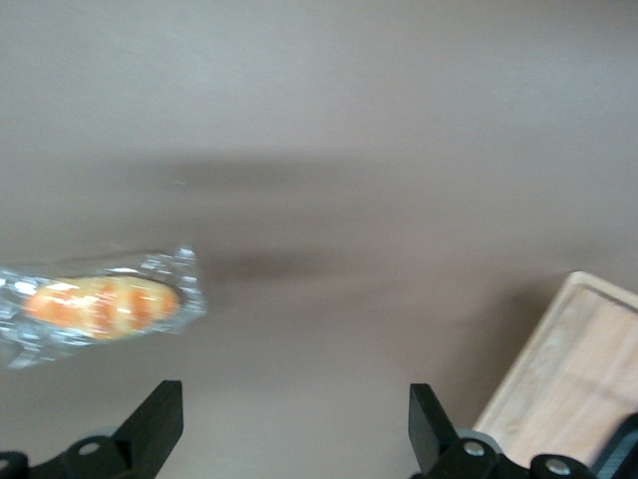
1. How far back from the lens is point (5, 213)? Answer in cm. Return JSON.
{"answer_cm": 35.9}
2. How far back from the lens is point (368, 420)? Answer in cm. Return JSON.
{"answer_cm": 55.4}
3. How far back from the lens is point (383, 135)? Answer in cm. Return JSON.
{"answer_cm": 42.2}
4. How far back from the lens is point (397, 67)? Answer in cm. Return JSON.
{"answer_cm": 40.2}
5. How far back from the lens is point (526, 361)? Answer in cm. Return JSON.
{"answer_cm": 55.8}
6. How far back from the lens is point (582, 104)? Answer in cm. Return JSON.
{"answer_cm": 46.6}
